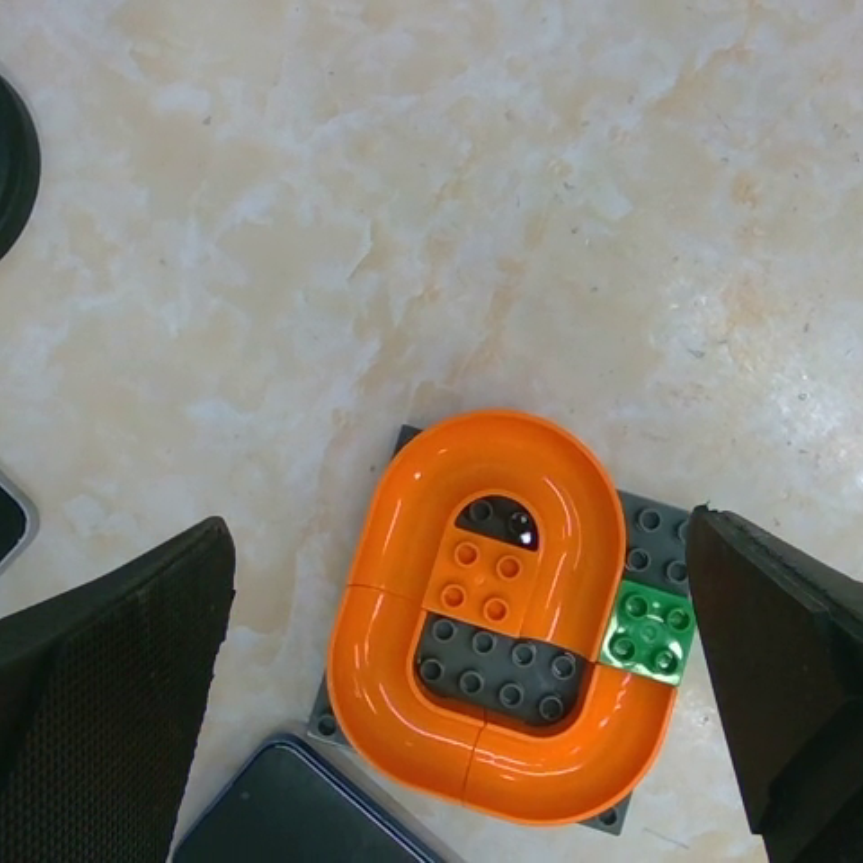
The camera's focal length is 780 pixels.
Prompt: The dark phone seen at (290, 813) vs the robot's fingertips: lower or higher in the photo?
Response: lower

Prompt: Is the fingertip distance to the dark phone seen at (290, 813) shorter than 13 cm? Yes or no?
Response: no

